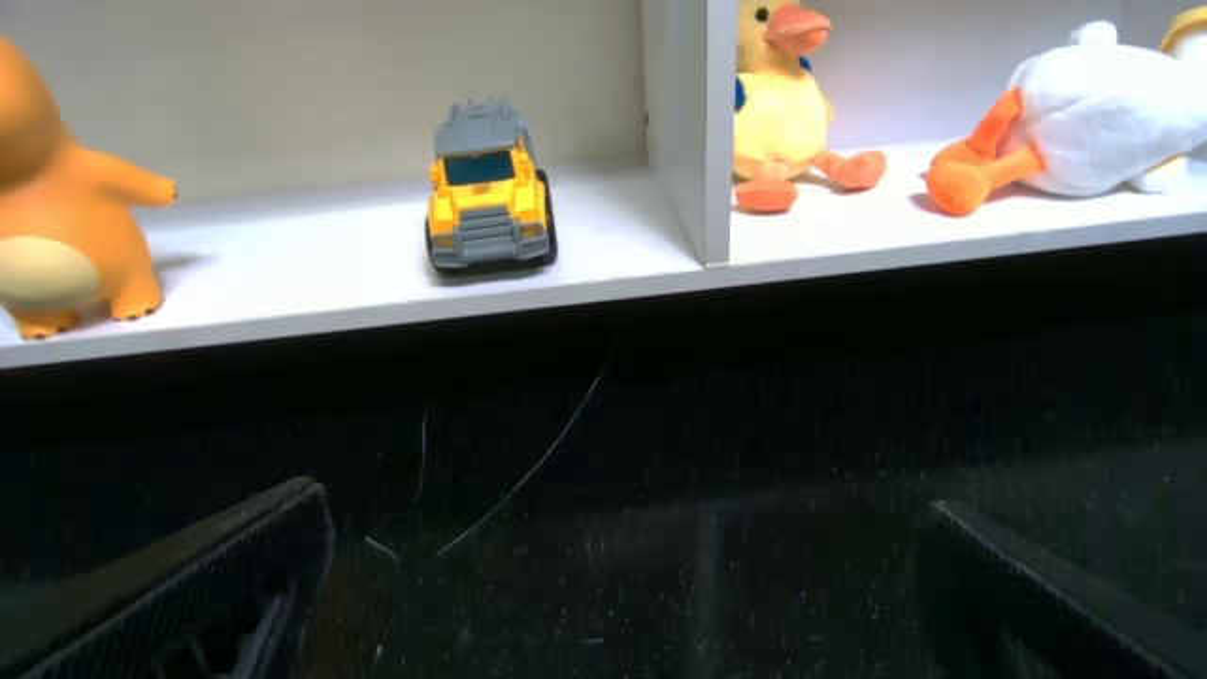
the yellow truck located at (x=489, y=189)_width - 5.4cm
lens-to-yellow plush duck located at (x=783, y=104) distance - 34.1cm
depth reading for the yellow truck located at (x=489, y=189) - 28.5cm
